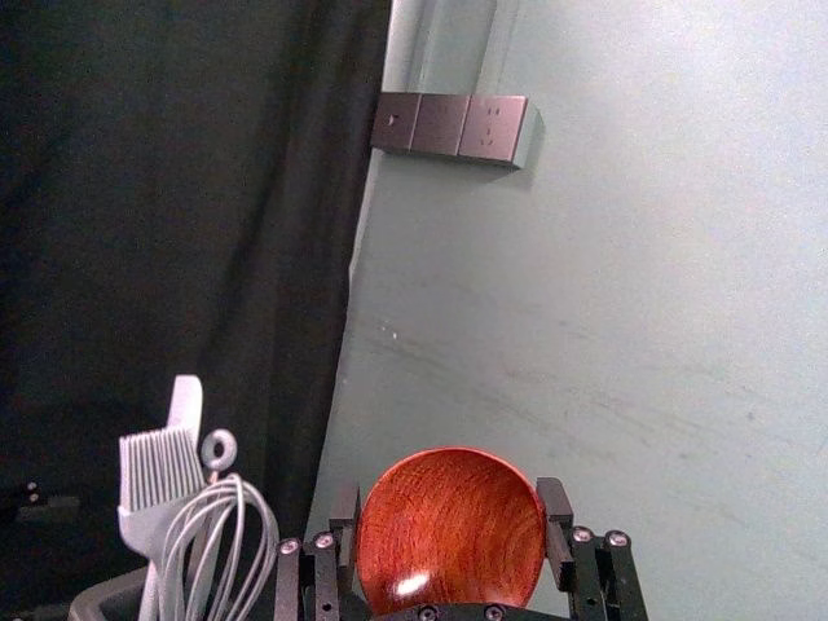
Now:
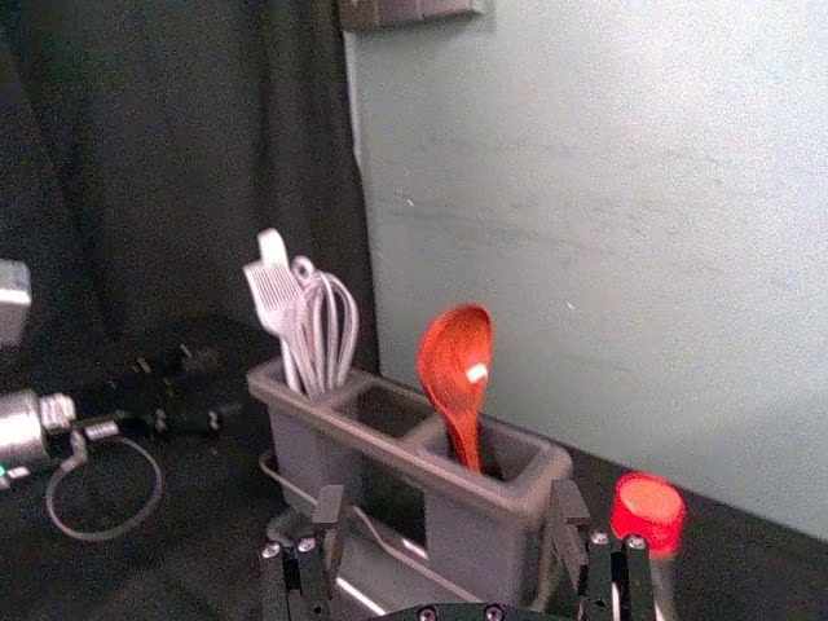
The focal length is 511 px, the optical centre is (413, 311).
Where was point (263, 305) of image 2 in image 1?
[130, 504]
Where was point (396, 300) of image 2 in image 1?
[351, 438]
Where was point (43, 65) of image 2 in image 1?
[28, 89]
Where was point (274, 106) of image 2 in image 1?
[277, 199]
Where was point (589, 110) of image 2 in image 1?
[615, 296]
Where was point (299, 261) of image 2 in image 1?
[217, 436]
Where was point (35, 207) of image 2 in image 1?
out of view
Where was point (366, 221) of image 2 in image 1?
[342, 342]
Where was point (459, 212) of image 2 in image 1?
[447, 363]
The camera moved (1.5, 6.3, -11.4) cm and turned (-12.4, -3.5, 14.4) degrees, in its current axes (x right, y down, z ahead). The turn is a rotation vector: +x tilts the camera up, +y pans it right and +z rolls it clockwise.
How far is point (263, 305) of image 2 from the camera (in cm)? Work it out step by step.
Match in image 1: (130, 504)
Lens distortion: small
Without the rotation = (130, 504) rotated by (12.4, 3.5, -14.4) degrees = (224, 436)
Parallax in y = 436 - 305 = 131 px
Pixels from centre = 436 - 311 = 125 px
Depth = (focal length * move down - pixels from centre * move ahead) / parallax = (511 * 6.3 - 125 * (-11.4)) / 131 = (3219.3 - (-1425)) / 131 = 4644.3 / 131 = 35.5 cm
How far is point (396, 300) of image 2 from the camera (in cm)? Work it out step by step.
Match in image 1: (351, 438)
Lens distortion: small
Without the rotation = (351, 438) rotated by (12.4, 3.5, -14.4) degrees = (402, 333)
Parallax in y = 333 - 300 = 33 px
Pixels from centre = 333 - 311 = 22 px
Depth = (focal length * move down - pixels from centre * move ahead) / parallax = (511 * 6.3 - 22 * (-11.4)) / 33 = (3219.3 - (-250.8)) / 33 = 3470.1 / 33 = 105.2 cm
